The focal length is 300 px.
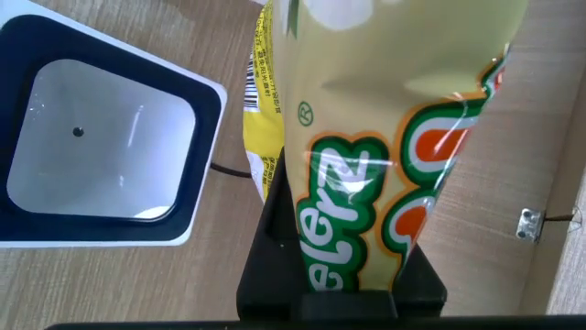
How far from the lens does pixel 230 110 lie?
0.799 ft

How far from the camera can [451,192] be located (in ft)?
1.02

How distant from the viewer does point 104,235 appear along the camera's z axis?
20.5 centimetres

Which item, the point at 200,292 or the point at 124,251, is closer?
the point at 124,251

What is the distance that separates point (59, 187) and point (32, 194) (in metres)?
0.01

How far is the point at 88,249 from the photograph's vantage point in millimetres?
197

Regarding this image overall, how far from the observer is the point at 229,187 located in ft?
0.88

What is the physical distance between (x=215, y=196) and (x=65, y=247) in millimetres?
109

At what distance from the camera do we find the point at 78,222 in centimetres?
19.3

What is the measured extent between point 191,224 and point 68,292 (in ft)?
0.30

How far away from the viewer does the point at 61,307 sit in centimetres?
19.2

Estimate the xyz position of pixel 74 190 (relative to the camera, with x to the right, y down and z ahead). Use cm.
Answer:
(-13.8, 1.7, 18.9)

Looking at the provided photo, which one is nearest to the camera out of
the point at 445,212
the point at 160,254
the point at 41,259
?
the point at 41,259

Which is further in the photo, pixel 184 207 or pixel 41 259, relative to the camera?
pixel 184 207

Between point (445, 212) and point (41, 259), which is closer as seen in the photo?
point (41, 259)

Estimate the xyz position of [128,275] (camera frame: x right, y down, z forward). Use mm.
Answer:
(-120, 83, 220)

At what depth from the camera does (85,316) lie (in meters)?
0.20

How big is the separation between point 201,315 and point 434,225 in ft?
0.83

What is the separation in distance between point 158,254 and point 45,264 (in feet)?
0.24

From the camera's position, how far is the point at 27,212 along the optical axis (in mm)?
174

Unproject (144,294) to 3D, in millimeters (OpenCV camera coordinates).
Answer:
(-116, 104, 234)

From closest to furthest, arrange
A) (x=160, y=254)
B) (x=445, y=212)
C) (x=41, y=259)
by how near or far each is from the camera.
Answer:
(x=41, y=259)
(x=160, y=254)
(x=445, y=212)

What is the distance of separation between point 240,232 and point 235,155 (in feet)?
0.28
